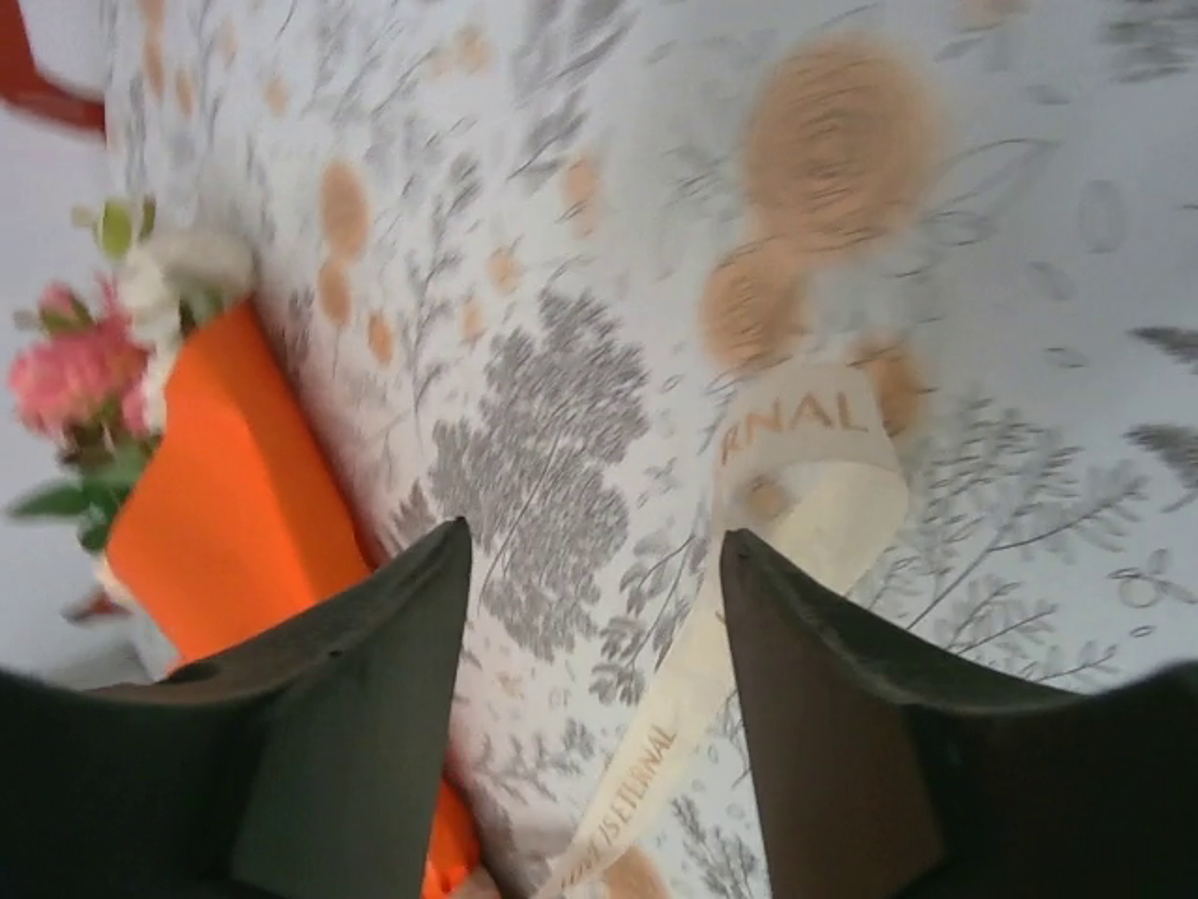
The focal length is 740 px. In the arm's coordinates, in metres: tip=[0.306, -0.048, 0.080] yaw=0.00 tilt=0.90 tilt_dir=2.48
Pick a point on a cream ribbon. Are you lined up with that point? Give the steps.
Cream ribbon: pixel (805, 439)
Going straight down, the gripper lands at: (768, 459)
Error right in the image ≈ 0.011 m
Error up in the image ≈ 0.010 m
Image right, in the arm's axes = (cos(yaw), sin(yaw)) = (cos(0.00), sin(0.00)) = (1.000, 0.000)
Image up, in the arm's axes = (-sin(yaw), cos(yaw)) = (0.000, 1.000)
Move = error right * image right + error up * image up = 0.011 * (1.000, 0.000) + 0.010 * (0.000, 1.000) = (0.011, 0.010) m
Target = tip + move = (0.306, -0.048) + (0.011, 0.010) = (0.317, -0.038) m
Distance to move = sqrt(0.011^2 + 0.010^2) = 0.015 m
Lined up (within 0.02 m)? 0.015 < 0.02, so yes
